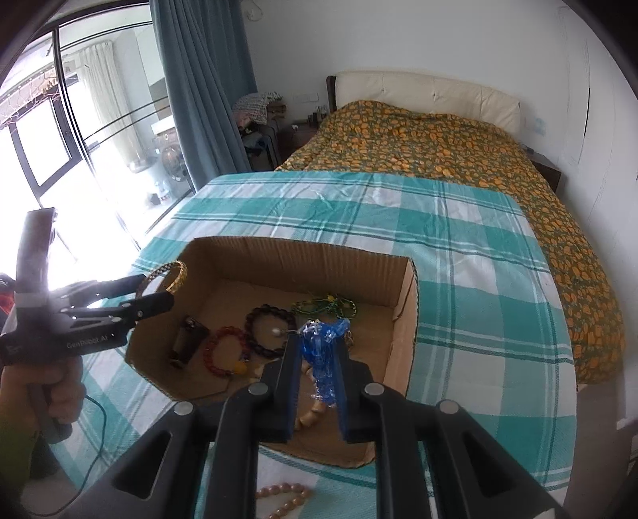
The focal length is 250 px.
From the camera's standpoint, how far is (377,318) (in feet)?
0.942

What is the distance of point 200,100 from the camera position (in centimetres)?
122.7

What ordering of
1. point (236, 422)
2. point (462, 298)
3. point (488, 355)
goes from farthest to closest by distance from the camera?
point (462, 298) → point (488, 355) → point (236, 422)

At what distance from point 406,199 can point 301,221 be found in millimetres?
219

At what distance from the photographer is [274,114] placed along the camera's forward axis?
1.919m

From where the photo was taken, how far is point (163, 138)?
75.62 inches

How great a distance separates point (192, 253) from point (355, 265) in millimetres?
219

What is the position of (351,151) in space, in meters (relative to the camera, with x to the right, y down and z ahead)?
(0.235, -0.789, 1.393)

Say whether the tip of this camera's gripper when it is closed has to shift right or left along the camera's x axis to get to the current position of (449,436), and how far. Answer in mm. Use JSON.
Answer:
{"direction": "right", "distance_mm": 35}

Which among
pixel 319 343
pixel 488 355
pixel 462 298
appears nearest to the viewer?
pixel 319 343

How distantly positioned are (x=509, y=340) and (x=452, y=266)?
0.466 feet

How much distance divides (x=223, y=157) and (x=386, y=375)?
183.5 centimetres

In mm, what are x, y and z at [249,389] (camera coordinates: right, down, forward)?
(-21, 37, 72)

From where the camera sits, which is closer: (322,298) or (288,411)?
(288,411)

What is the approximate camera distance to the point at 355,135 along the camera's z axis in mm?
1532

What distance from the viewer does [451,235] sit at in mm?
371

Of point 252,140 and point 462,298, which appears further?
point 252,140

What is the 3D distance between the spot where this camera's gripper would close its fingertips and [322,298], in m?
0.187

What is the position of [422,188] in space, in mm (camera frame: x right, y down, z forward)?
(240, -195, 483)

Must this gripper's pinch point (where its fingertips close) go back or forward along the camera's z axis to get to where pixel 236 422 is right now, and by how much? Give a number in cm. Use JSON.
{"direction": "back", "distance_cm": 7.3}

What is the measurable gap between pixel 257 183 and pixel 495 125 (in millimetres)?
2044

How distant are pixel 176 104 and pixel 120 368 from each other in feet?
5.543

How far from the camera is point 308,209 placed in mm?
473

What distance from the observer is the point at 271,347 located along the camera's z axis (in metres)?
0.281

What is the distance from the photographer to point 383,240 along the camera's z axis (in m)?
0.383

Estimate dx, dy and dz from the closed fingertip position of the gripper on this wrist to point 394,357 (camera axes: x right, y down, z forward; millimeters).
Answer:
(82, 47, 106)

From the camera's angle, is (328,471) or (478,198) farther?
(478,198)
